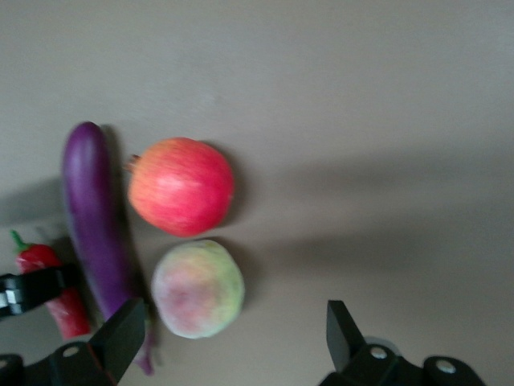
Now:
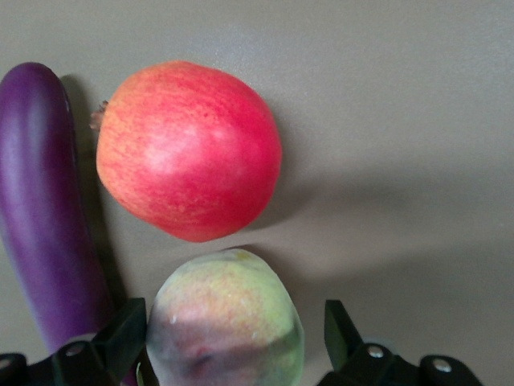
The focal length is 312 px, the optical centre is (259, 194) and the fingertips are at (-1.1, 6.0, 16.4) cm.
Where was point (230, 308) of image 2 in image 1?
[199, 273]
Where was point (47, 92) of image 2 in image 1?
[96, 142]
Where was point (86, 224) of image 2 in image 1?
[118, 220]
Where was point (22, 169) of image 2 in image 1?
[82, 188]
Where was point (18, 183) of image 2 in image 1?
[80, 196]
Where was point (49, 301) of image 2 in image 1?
[96, 265]
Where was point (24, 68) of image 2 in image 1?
[81, 127]
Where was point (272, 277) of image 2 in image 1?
[224, 258]
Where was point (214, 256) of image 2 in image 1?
[193, 244]
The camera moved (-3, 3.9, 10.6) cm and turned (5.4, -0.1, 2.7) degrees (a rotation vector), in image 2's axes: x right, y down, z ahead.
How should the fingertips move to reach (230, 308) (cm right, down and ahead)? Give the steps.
Same point in image 1: (199, 273)
Lens distortion: small
Without the rotation = (199, 273) rotated by (-5.4, 0.1, -2.7) degrees = (202, 308)
Parallax in x = 202 - 230 = -28 px
Pixels from centre = 202 - 259 = -57 px
Depth = (focal length * move right - pixels from centre * move ahead) / parallax = (312 * (-3) - (-57) * 10.6) / (-28) = (-936 - (-604.2)) / (-28) = -331.8 / (-28) = 11.8 cm
Right of the camera = (x - centre x) * depth / focal length = (230 - 259) * 11.8 / 312 = -1.1 cm
Down from the camera = (y - centre y) * depth / focal length = (308 - 194) * 11.8 / 312 = 4.3 cm
Offset = (right, down, depth) - fingertips = (-1.1, 4.3, 11.8) - (-1.1, 6.0, 16.4) = (0.0, -1.7, -4.6) cm
Would closing now pinch that exact spot? no
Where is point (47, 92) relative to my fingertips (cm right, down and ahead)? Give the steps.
Same point in image 1: (96, 142)
Lens distortion: small
Without the rotation = (96, 142) rotated by (-5.4, 0.1, -2.7) degrees = (97, 179)
Parallax in y = 179 - 92 = 87 px
Pixels from centre = 179 - 194 = -15 px
Depth = (focal length * move down - pixels from centre * move ahead) / parallax = (312 * 3.9 - (-15) * 10.6) / 87 = (1216.8 - (-159)) / 87 = 1375.8 / 87 = 15.8 cm
Right of the camera = (x - centre x) * depth / focal length = (47 - 259) * 15.8 / 312 = -10.7 cm
Down from the camera = (y - centre y) * depth / focal length = (92 - 194) * 15.8 / 312 = -5.2 cm
Offset = (right, down, depth) - fingertips = (-10.7, -5.2, 15.8) - (-1.1, 6.0, 16.4) = (-9.6, -11.2, -0.6) cm
Would closing now pinch that exact spot? no
